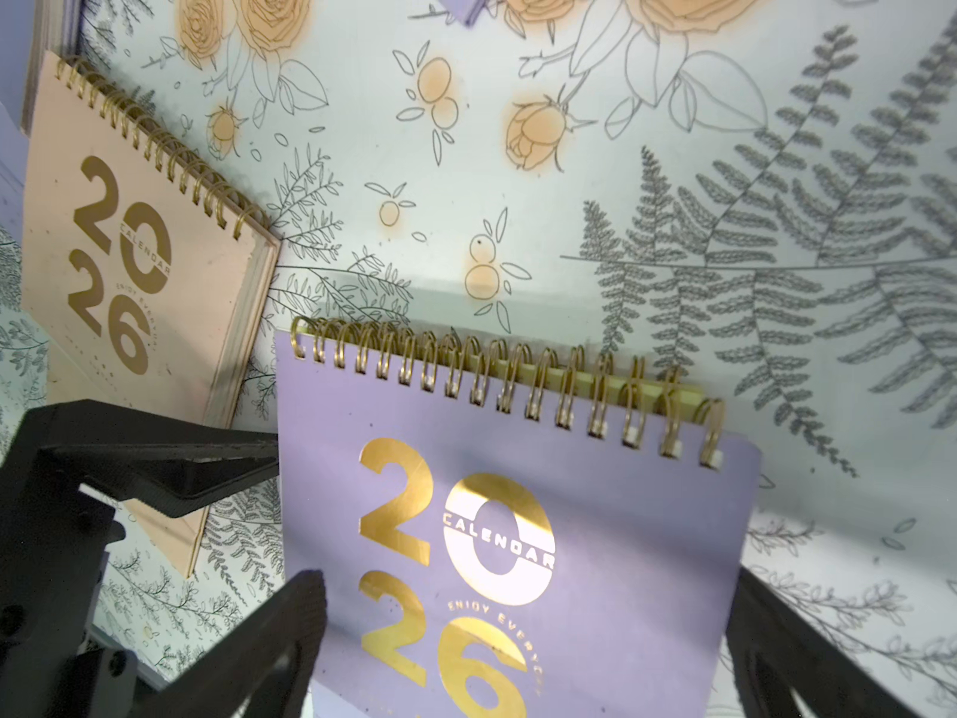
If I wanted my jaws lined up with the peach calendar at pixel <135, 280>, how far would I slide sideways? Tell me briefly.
Estimate: 17.8 cm left.
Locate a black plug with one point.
I'd need a view that shows the black plug, and this one doesn't.
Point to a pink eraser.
This image doesn't seem to have a pink eraser in it.
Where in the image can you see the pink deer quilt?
The camera can't see the pink deer quilt from here.
